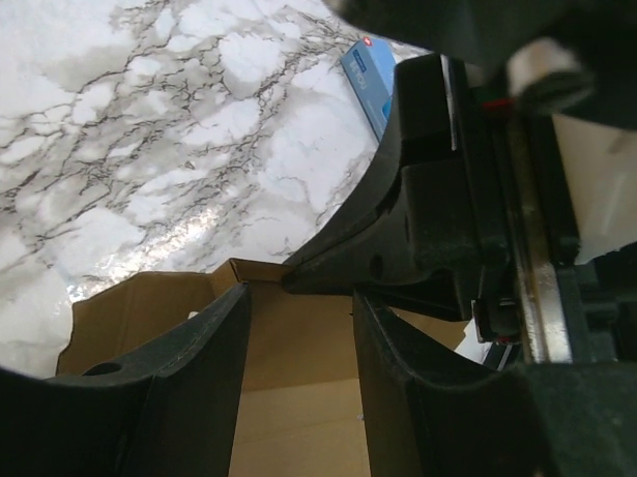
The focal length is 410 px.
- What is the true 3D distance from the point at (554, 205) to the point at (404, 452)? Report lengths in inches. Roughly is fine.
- Estimated: 2 in.
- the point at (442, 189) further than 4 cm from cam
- Yes
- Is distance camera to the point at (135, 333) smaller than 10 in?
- Yes
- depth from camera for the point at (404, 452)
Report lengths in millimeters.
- It's 63 mm away.
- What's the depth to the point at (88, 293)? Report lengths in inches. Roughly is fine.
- 8 in from the camera.
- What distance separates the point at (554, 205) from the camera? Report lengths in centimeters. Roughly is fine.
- 7 cm from the camera.
